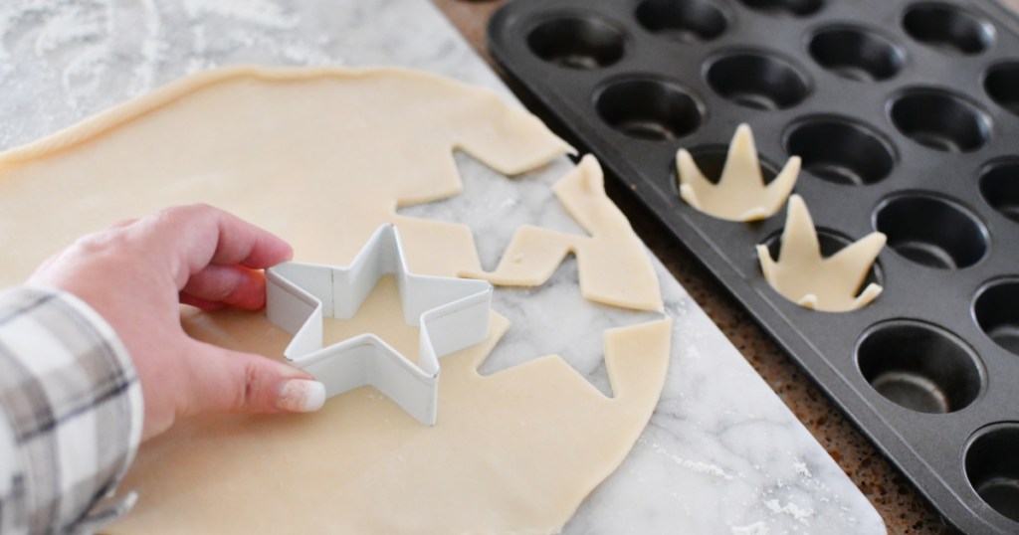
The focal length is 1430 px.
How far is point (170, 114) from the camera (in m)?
0.576
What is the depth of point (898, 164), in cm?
61.0
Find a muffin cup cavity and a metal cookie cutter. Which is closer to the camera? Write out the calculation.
Muffin cup cavity: pixel (919, 366), depth ~ 55.5 cm
Metal cookie cutter: pixel (370, 353), depth ~ 47.9 cm
Depths: 47.9 < 55.5
Closer: metal cookie cutter
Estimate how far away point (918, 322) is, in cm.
54.1
